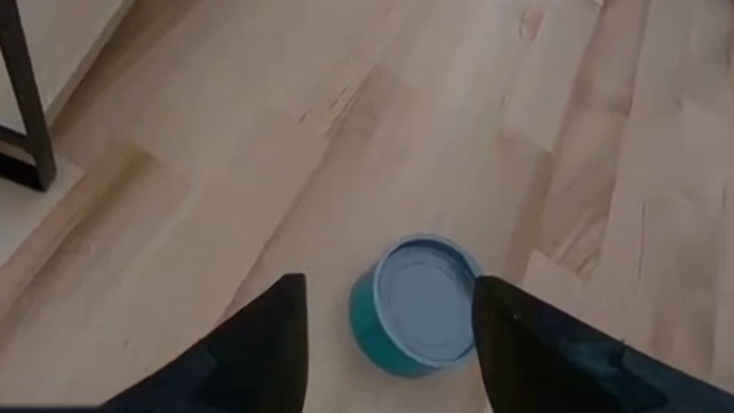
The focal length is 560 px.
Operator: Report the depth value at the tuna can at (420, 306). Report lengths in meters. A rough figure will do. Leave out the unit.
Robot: 0.28
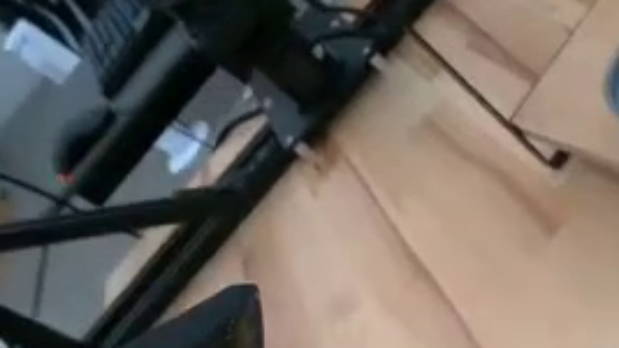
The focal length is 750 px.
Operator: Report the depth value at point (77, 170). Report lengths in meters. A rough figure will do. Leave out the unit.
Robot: 1.10
